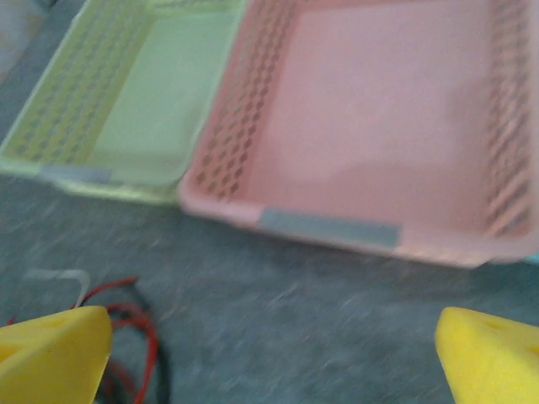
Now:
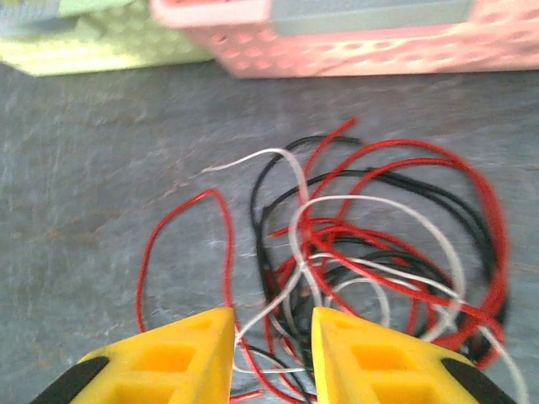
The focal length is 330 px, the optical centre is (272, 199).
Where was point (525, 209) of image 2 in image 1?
hidden
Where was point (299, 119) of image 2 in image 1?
[281, 271]
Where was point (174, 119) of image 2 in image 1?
[181, 251]
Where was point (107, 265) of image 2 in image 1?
hidden
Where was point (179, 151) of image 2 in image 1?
[181, 279]
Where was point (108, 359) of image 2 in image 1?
on the gripper
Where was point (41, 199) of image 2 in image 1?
[54, 300]
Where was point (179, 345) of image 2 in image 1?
on the gripper
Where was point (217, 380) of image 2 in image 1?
on the gripper
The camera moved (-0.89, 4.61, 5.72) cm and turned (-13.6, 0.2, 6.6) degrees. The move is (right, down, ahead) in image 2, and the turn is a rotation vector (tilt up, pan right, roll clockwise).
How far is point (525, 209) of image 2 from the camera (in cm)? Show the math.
In image 1: hidden, so can't triangulate
Depth ≈ 17.3 cm
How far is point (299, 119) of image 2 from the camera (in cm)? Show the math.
In image 1: (281, 271)
Lens distortion: small
Corrected for the turn = (281, 271) rotated by (13.6, -0.2, -6.6) degrees = (283, 190)
Disparity in y = 190 − 119 = 71 px
Pixels from centre = 190 − 199 = -9 px
Depth = (focal length × move down − pixels from centre × move ahead) / disparity = (330 × 4.61 − (-9) × 5.72) / 71 = (1521.3 − (-51.48)) / 71 = 1572.78 / 71 = 22.2 cm
